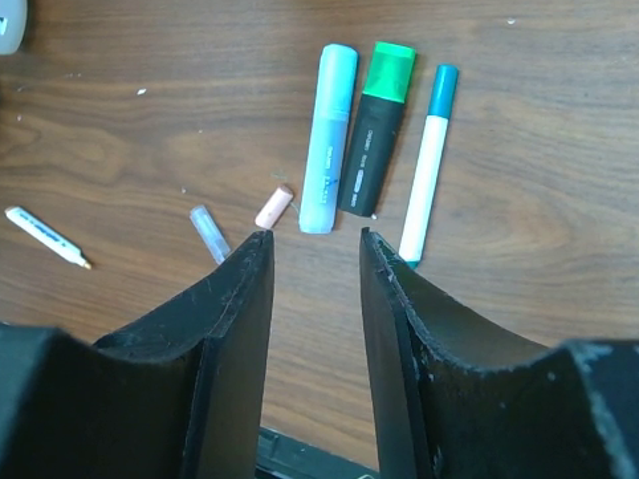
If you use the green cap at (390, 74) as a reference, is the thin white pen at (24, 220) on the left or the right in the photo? left
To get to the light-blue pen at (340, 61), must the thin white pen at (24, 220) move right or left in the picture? right
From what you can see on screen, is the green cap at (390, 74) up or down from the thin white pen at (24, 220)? up
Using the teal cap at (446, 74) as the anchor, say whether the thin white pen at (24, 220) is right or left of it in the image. left
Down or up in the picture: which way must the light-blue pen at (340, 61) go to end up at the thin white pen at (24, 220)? down
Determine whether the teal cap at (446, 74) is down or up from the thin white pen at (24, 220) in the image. up
